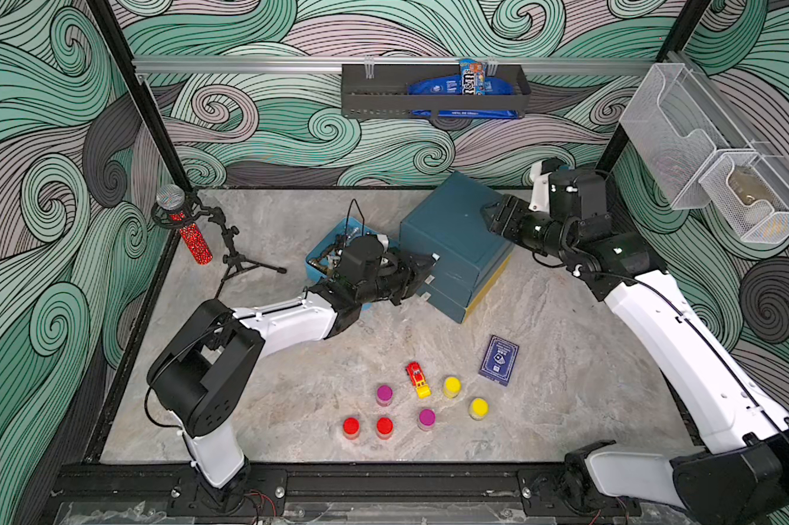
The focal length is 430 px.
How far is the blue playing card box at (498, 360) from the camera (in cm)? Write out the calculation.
Real span ≈ 9.2 cm
Edge pixels: (492, 381), (504, 339)
Span in pixels = sqrt((504 - 492)^2 + (381 - 339)^2) = 44 px
Distance from the camera = focal length * real span / span in pixels = 430 * 9.2 / 44 = 89.9 cm
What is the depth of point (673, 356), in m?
0.448
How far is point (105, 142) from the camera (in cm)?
91.3
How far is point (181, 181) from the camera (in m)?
1.227
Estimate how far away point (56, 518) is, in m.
0.726
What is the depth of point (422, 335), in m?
0.951
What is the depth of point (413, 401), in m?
0.859
